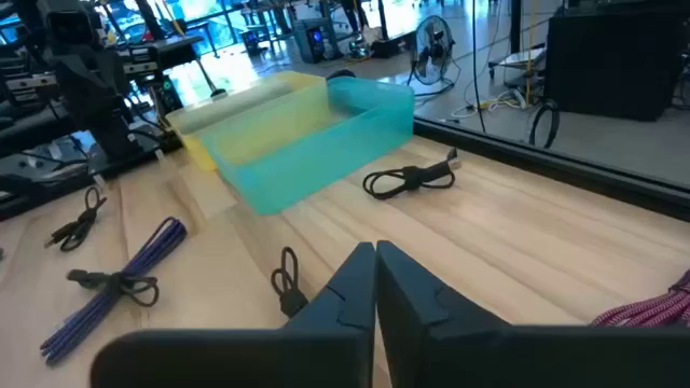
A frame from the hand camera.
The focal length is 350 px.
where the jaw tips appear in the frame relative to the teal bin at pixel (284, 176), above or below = below
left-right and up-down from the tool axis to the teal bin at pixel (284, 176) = 0.074 m left, 0.058 m down
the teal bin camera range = 0.380 m
